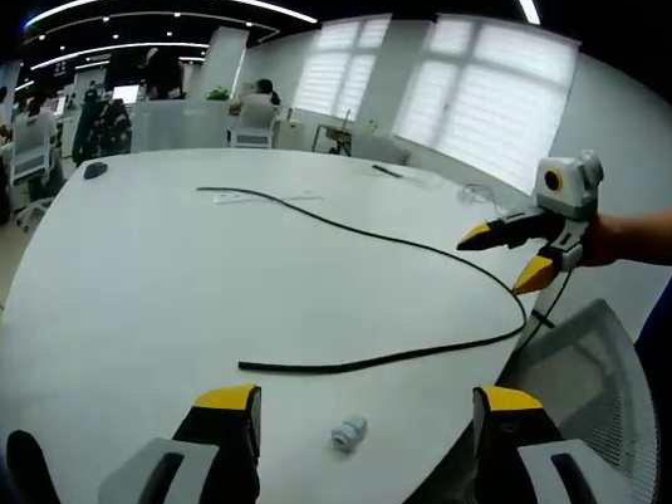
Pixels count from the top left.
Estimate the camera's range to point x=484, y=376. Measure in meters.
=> 0.281 meters
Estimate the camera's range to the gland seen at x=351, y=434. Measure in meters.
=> 0.187 meters
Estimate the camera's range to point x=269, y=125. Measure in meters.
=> 2.856 meters
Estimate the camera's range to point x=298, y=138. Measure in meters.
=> 3.642 meters
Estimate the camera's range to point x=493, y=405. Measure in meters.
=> 0.076 meters
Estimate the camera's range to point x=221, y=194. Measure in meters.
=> 0.584 meters
